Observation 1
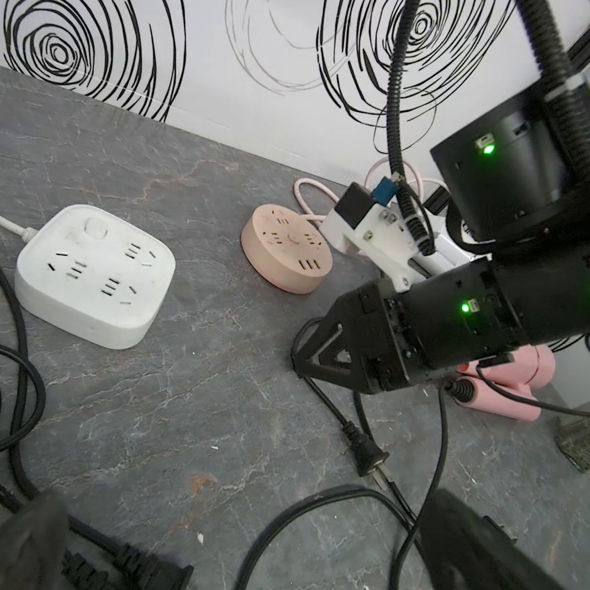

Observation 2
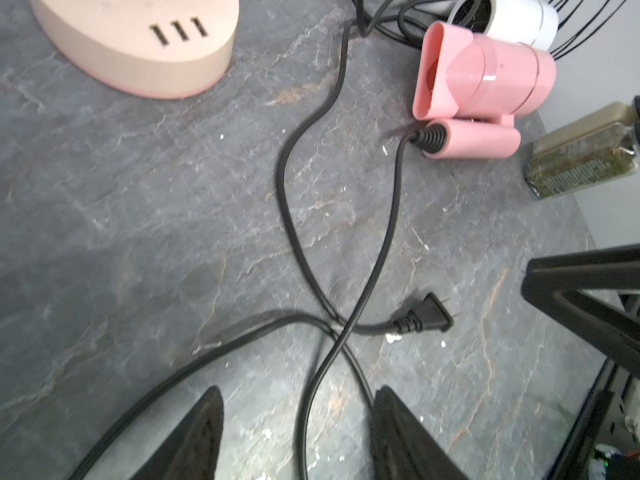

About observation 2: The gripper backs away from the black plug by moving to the left.
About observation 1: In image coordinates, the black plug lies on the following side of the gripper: left.
